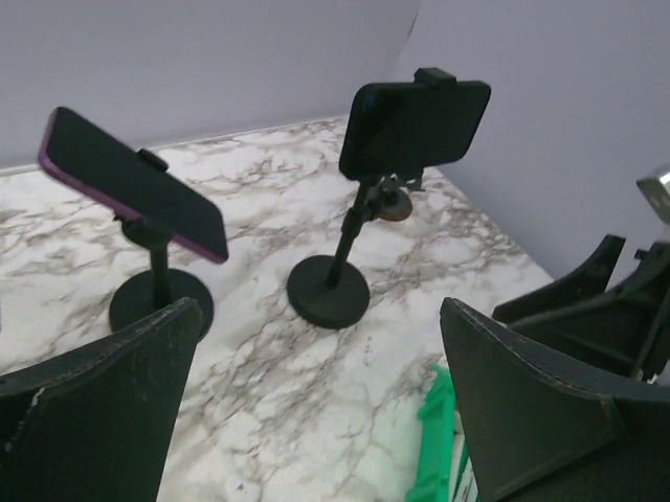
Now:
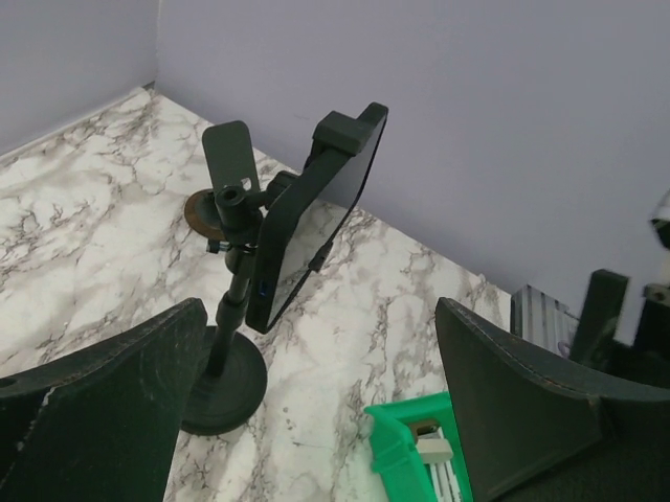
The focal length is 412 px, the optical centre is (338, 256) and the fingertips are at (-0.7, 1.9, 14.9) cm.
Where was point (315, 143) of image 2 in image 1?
[416, 80]
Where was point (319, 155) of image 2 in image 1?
[413, 83]
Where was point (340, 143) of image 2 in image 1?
[428, 79]
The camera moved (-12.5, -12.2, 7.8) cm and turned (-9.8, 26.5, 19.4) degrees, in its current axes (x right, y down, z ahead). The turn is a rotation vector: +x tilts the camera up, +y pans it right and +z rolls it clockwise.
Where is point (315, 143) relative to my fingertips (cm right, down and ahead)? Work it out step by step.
Same point in image 1: (416, 80)
Lens distortion: small
With the camera's turn undone = (416, 80) rotated by (9.8, -26.5, -19.4) degrees = (134, -8)
Parallax in x = 134 - 315 = -181 px
Pixels from centre = 134 - 338 = -204 px
Depth = (focal length * move right - pixels from centre * move ahead) / parallax = (412 * (-12.5) - (-204) * 7.8) / (-181) = (-5150 - (-1591.2)) / (-181) = -3558.8 / (-181) = 19.7 cm
Right of the camera = (x - centre x) * depth / focal length = (315 - 338) * 19.7 / 412 = -1.1 cm
Down from the camera = (y - centre y) * depth / focal length = (143 - 256) * 19.7 / 412 = -5.4 cm
From the fingertips = (right, down, depth) - fingertips = (-1.1, -5.4, 19.7) - (-0.7, 1.9, 14.9) = (-0.4, -7.3, 4.8) cm
Between the fingers? no
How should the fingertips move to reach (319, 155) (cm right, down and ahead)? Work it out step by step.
Same point in image 1: (413, 83)
Lens distortion: small
With the camera's turn undone = (413, 83) rotated by (9.8, -26.5, -19.4) degrees = (132, -4)
Parallax in x = 132 - 319 = -187 px
Pixels from centre = 132 - 338 = -206 px
Depth = (focal length * move right - pixels from centre * move ahead) / parallax = (412 * (-12.5) - (-206) * 7.8) / (-187) = (-5150 - (-1606.8)) / (-187) = -3543.2 / (-187) = 18.9 cm
Right of the camera = (x - centre x) * depth / focal length = (319 - 338) * 18.9 / 412 = -0.9 cm
Down from the camera = (y - centre y) * depth / focal length = (155 - 256) * 18.9 / 412 = -4.6 cm
From the fingertips = (right, down, depth) - fingertips = (-0.9, -4.6, 18.9) - (-0.7, 1.9, 14.9) = (-0.2, -6.5, 4.0) cm
Between the fingers? no
